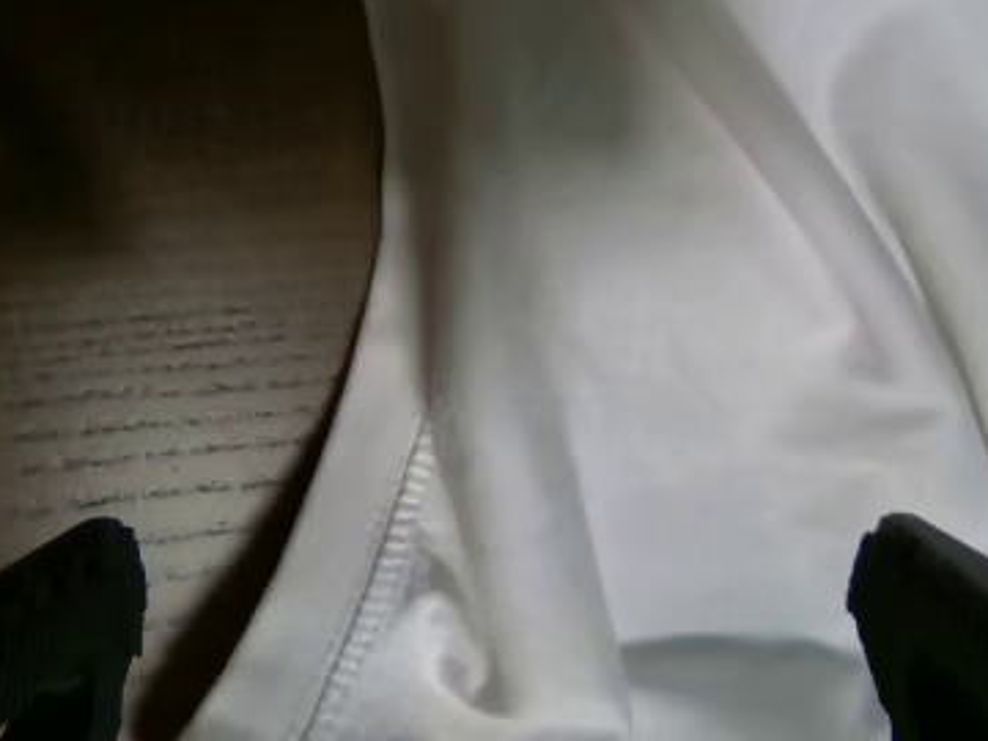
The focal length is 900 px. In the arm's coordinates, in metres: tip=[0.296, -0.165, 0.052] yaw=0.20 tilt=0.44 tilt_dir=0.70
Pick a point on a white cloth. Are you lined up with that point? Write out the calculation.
White cloth: at (871, 31)
Going straight down, the gripper lands at: (359, 366)
Gap right in the image ≈ 0.099 m
Gap up in the image ≈ 0.054 m
Image right, in the arm's axes = (cos(yaw), sin(yaw)) = (cos(0.20), sin(0.20)) = (0.980, 0.199)
Image up, in the arm's axes = (-sin(yaw), cos(yaw)) = (-0.199, 0.980)
Move = gap right × image right + gap up × image up = 0.099 × (0.980, 0.199) + 0.054 × (-0.199, 0.980) = (0.086, 0.073) m
New position = tip + move = (0.296, -0.165) + (0.086, 0.073) = (0.382, -0.092) m
Length of the move = √(0.086² + 0.073²) = 0.113 m
Lined up (within 0.02 m)? 0.113 ≥ 0.02, so no
